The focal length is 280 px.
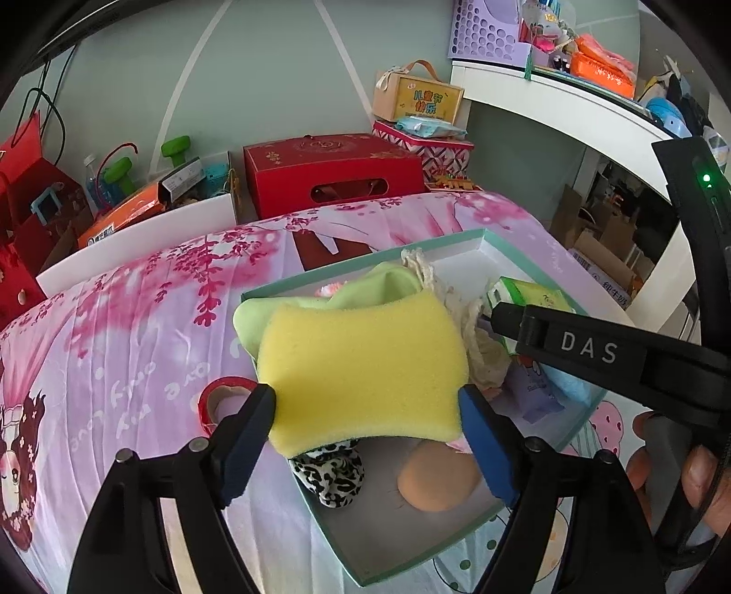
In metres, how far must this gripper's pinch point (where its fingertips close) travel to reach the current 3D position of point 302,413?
0.033

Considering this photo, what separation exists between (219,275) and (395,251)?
190mm

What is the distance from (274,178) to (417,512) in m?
0.467

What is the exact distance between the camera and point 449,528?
0.131m

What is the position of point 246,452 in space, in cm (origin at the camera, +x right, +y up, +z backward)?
(-3.8, -4.5, -7.7)

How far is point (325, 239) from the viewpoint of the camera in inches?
12.95

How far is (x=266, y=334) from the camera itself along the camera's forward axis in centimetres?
13.0

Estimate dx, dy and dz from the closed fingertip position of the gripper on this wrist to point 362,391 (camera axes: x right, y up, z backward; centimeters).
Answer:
(-0.1, 0.2, 1.4)

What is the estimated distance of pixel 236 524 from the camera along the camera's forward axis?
0.125 m

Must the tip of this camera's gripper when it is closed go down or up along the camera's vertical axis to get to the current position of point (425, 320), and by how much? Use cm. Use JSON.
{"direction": "up", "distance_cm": 3.2}

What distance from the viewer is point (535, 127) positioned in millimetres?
833

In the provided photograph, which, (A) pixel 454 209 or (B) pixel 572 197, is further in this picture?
(B) pixel 572 197

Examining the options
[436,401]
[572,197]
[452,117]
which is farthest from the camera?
[572,197]

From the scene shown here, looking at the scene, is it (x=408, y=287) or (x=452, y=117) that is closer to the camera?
(x=408, y=287)

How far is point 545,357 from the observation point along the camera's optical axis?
0.274 feet

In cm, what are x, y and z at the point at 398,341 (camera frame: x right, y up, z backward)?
(1.5, -1.2, -12.6)

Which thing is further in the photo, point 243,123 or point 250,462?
point 243,123

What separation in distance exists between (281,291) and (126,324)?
0.184 meters

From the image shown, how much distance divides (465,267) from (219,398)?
27.7 centimetres

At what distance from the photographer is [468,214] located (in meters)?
0.397

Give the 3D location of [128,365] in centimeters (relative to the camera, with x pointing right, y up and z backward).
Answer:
(-22.0, -4.8, -18.9)

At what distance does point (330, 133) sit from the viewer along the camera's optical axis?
2.009ft

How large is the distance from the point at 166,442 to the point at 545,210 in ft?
5.695

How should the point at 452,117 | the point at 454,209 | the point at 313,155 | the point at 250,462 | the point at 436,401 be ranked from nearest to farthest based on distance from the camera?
the point at 250,462, the point at 436,401, the point at 454,209, the point at 313,155, the point at 452,117

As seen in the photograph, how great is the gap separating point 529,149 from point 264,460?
135.4 cm

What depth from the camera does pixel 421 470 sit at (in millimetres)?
146

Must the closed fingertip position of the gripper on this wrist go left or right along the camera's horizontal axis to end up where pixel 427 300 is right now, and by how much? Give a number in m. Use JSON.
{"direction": "right", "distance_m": 0.032}
